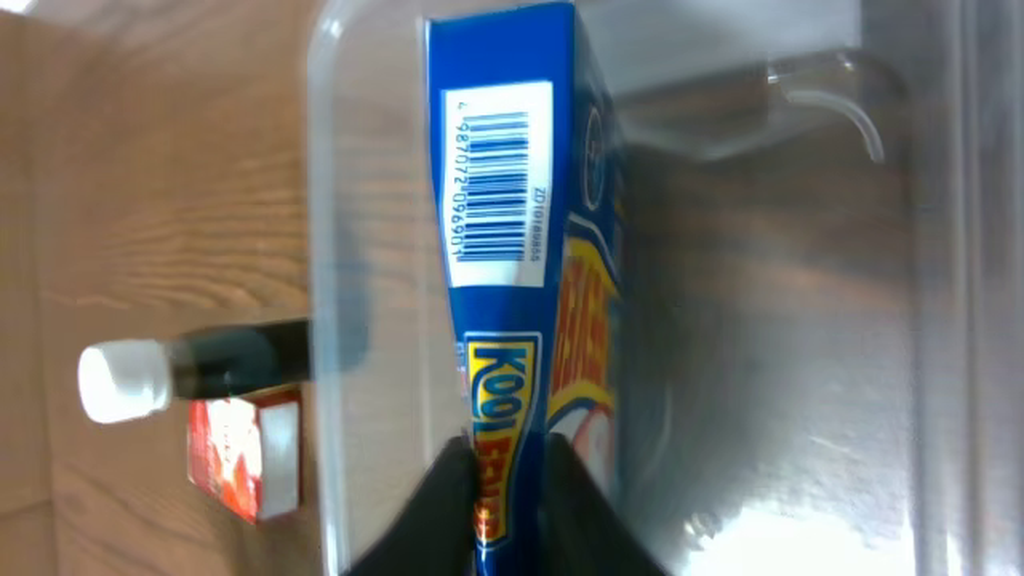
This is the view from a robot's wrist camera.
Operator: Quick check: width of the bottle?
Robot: approximately 1.1 in
